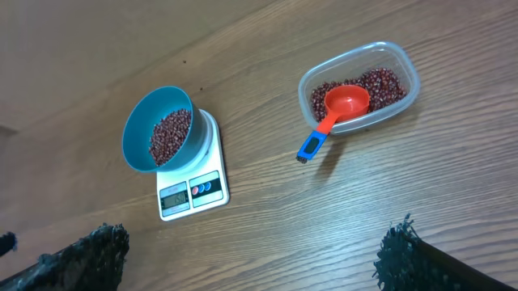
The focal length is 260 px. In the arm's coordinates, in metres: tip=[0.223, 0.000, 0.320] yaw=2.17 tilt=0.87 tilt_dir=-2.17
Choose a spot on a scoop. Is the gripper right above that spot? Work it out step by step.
Scoop: at (346, 100)
Spot straight below the gripper: (346, 244)
Gap right in the picture ≈ 0.025 m
Gap up in the picture ≈ 0.210 m
Picture right, in the arm's axes = (cos(yaw), sin(yaw)) = (cos(2.17), sin(2.17)) = (-0.564, 0.826)
Picture up, in the arm's axes = (-sin(yaw), cos(yaw)) = (-0.826, -0.564)
Move = gap right × picture right + gap up × picture up = 0.025 × (-0.564, 0.826) + 0.210 × (-0.826, -0.564) = (-0.188, -0.098) m
Target = tip + move = (0.223, 0.000) + (-0.188, -0.098) = (0.035, -0.098) m
Distance to move = √((-0.188)² + (-0.098)²) = 0.212 m
Lined up (within 0.02 m)? 0.212 ≥ 0.02, so no
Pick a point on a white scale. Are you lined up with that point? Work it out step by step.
White scale: at (191, 186)
Spot straight below the gripper: (346, 244)
Gap right in the picture ≈ -0.273 m
Gap up in the picture ≈ 0.102 m
Picture right, in the arm's axes = (cos(yaw), sin(yaw)) = (cos(2.17), sin(2.17)) = (-0.564, 0.826)
Picture up, in the arm's axes = (-sin(yaw), cos(yaw)) = (-0.826, -0.564)
Move = gap right × picture right + gap up × picture up = -0.273 × (-0.564, 0.826) + 0.102 × (-0.826, -0.564) = (0.070, -0.283) m
Target = tip + move = (0.223, 0.000) + (0.070, -0.283) = (0.293, -0.283) m
Distance to move = √(0.070² + (-0.283)²) = 0.292 m
Lined up (within 0.02 m)? 0.292 ≥ 0.02, so no
